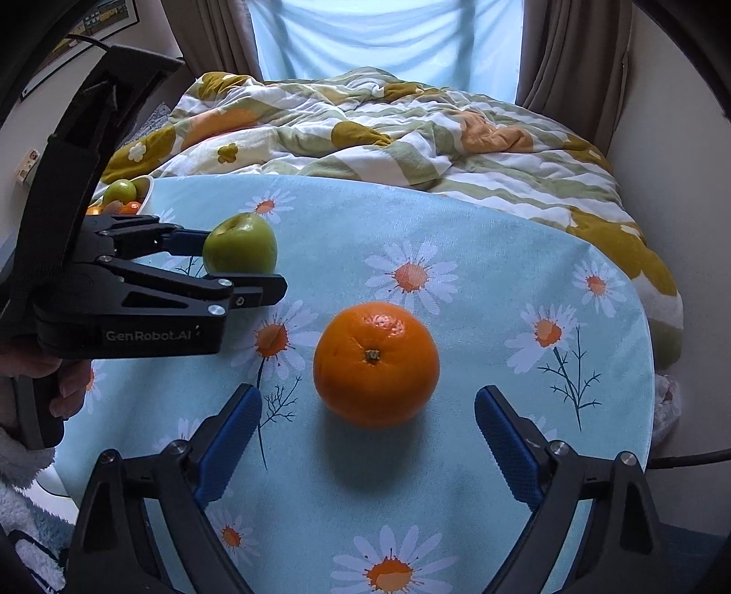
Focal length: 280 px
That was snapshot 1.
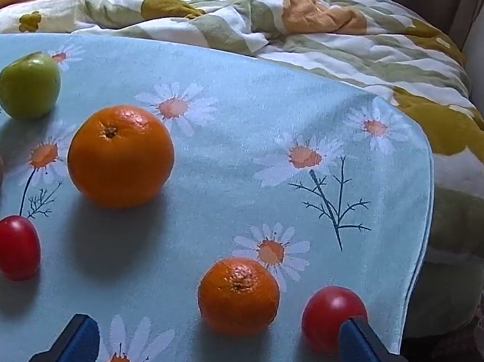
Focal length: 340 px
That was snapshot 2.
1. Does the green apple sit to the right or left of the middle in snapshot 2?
left
